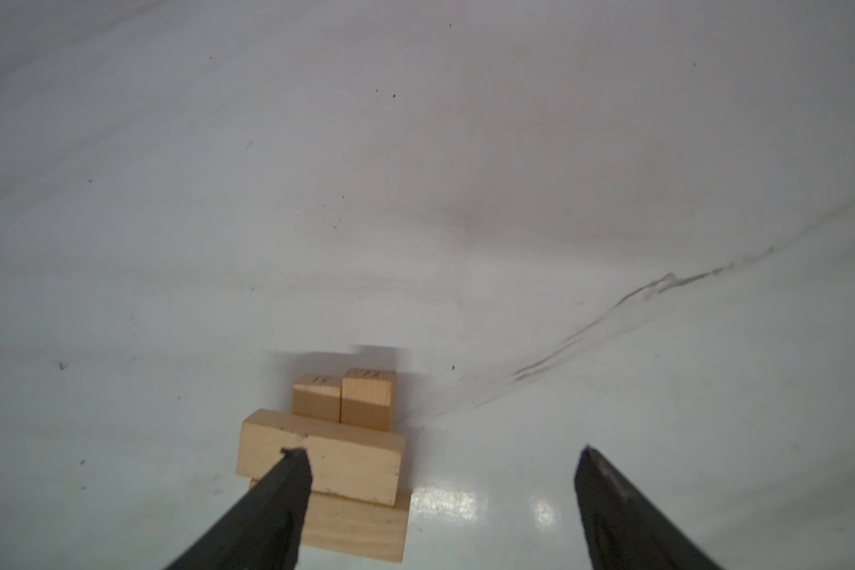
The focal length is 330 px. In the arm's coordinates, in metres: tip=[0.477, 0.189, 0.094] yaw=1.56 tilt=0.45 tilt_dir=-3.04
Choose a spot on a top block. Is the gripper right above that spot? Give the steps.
Top block: at (333, 459)
Going straight down, the gripper lands at: (446, 377)
Gap right in the image ≈ -0.051 m
Gap up in the image ≈ -0.027 m
Image right, in the arm's axes = (cos(yaw), sin(yaw)) = (cos(1.56), sin(1.56)) = (0.011, 1.000)
Image up, in the arm's axes = (-sin(yaw), cos(yaw)) = (-1.000, 0.011)
Move = gap right * image right + gap up * image up = -0.051 * (0.011, 1.000) + (-0.027) * (-1.000, 0.011) = (0.026, -0.051) m
Goal = tip + move = (0.477, 0.189) + (0.026, -0.051) = (0.503, 0.138) m
Distance to move = sqrt(0.026^2 + (-0.051)^2) = 0.057 m
Lined up (within 0.02 m)? 0.057 >= 0.02, so no
